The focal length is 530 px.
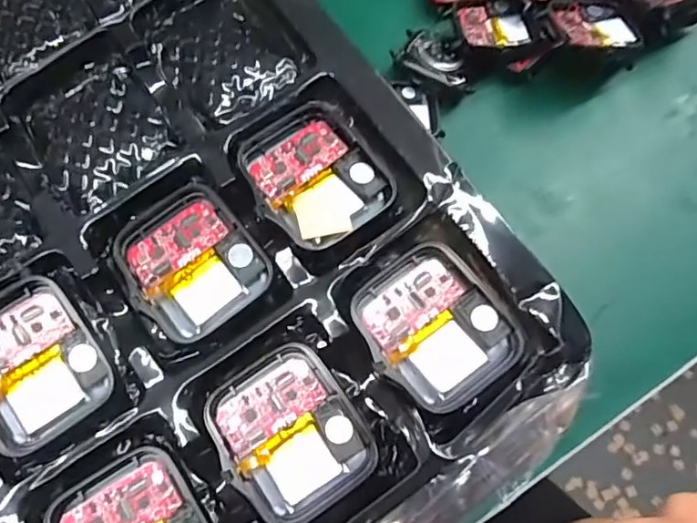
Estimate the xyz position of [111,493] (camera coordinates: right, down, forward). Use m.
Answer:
(-0.064, 0.062, 0.135)

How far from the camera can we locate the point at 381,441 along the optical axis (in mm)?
152

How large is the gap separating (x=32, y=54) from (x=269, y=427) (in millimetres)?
149

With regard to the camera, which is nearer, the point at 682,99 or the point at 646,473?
the point at 682,99

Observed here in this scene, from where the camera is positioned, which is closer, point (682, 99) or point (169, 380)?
point (169, 380)

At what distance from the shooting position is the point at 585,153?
30.2 cm

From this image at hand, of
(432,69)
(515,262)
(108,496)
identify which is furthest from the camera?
(432,69)

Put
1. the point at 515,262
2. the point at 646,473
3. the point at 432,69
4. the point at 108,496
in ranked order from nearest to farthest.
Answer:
1. the point at 108,496
2. the point at 515,262
3. the point at 432,69
4. the point at 646,473

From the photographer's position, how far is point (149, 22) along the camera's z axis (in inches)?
7.11

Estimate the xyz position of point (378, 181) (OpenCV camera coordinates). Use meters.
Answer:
(0.008, -0.024, 0.165)

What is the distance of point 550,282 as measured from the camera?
15.5 centimetres

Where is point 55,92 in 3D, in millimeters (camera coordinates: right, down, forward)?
(-99, -57, 169)

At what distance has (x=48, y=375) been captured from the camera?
14.1 centimetres

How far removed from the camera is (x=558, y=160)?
11.78 inches

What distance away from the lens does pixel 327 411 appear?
149mm

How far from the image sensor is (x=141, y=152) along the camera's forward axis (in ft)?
0.55

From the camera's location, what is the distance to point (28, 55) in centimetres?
17.3

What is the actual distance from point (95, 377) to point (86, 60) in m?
0.11

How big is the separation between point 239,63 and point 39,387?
11.9 centimetres

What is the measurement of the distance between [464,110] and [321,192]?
0.551 ft

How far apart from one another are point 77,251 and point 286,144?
7.1 centimetres

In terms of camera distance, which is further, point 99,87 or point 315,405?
point 99,87

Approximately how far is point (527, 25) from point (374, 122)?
0.588 feet
